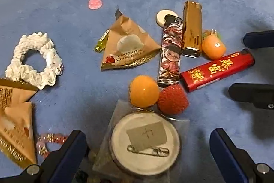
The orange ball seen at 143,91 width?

0.023m

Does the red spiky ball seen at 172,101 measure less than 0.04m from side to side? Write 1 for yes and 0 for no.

1

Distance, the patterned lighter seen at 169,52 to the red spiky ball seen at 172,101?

0.049m

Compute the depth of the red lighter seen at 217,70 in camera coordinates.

0.154m

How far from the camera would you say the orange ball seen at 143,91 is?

0.136m

